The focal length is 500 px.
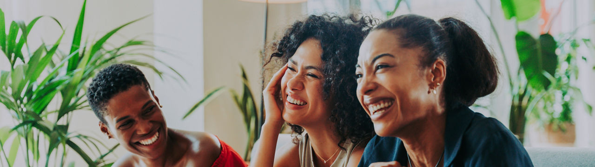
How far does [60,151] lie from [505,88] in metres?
3.15

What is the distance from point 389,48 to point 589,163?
2.51ft

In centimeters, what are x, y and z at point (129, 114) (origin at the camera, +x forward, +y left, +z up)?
(146, 49, -9)

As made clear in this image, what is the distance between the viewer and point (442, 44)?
3.37 ft

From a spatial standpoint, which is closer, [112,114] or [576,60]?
[112,114]

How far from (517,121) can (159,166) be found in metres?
2.17

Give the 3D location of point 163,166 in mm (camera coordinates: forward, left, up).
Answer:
(1646, 444, -276)

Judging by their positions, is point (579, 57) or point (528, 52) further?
point (579, 57)

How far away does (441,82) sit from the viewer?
102 cm

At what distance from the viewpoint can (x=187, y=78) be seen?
358cm

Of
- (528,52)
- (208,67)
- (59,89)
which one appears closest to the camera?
(59,89)

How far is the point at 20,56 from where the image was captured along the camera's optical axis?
2.02 metres

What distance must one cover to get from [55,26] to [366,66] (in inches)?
103

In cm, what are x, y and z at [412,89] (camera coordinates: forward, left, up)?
(98, -23, -1)

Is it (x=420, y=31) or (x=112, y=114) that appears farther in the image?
(x=112, y=114)

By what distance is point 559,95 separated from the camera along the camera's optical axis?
11.5ft

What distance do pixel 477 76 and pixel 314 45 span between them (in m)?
0.49

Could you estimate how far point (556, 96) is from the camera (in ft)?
11.5

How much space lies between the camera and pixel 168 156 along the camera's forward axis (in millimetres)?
1646

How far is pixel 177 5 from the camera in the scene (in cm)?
353

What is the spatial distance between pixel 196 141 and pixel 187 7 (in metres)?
2.02

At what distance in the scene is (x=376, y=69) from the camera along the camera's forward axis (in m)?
1.01

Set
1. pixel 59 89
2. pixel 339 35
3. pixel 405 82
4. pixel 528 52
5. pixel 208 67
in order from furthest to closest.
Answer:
1. pixel 208 67
2. pixel 528 52
3. pixel 59 89
4. pixel 339 35
5. pixel 405 82
